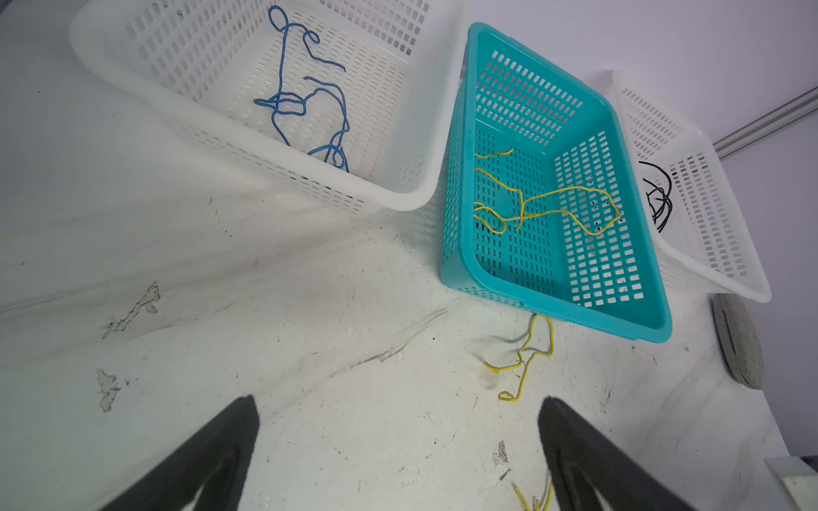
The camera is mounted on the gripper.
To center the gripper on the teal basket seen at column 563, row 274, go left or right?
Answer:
Right
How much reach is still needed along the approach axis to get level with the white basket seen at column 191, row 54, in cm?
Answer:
26 cm
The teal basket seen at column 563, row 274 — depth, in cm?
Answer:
41 cm
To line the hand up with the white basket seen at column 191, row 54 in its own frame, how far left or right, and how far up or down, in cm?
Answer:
Left by 19 cm, up by 12 cm
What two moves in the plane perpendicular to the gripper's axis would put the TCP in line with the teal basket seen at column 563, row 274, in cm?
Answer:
Right by 24 cm, down by 12 cm
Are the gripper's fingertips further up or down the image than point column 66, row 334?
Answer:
Down
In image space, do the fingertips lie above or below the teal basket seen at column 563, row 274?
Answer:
Below
